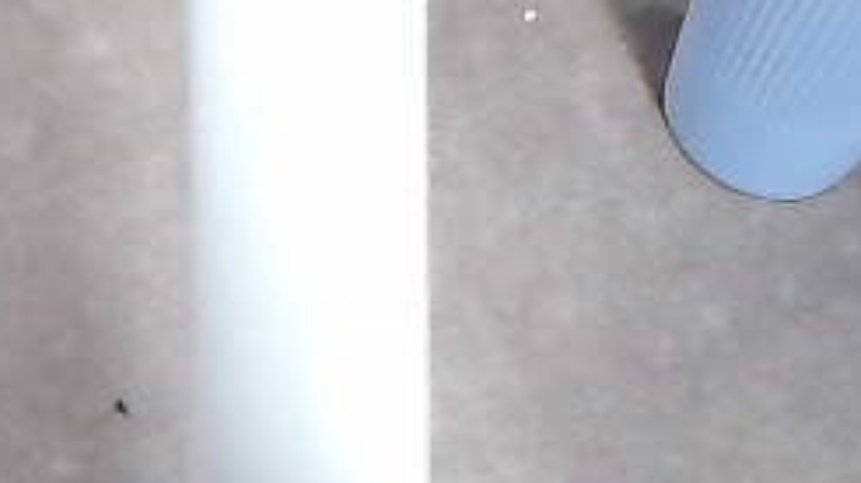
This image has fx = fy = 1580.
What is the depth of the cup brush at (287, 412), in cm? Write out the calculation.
Real size: about 1.7 cm
Endpoints: (194, 414), (428, 411)
Size in pixels = sqrt((428 - 194)^2 + (414 - 411)^2) = 234 px
Depth = focal length * real size / size in pixels = 1580 * 1.7 / 234 = 11.5 cm
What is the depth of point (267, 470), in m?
0.115
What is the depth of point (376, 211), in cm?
11.5
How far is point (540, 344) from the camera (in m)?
0.403
